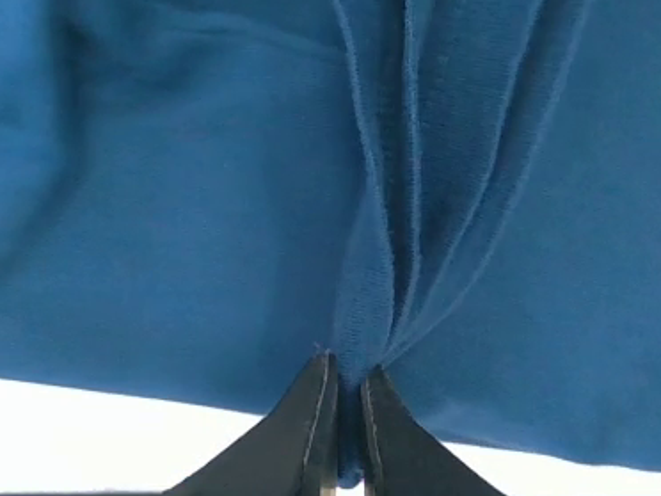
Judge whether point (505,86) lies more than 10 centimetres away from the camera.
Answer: Yes
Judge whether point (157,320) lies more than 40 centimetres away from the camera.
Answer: No
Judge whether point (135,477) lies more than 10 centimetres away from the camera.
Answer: Yes
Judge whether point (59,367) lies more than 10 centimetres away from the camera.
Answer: Yes
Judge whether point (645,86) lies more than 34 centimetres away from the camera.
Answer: No
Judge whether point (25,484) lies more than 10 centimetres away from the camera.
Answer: Yes
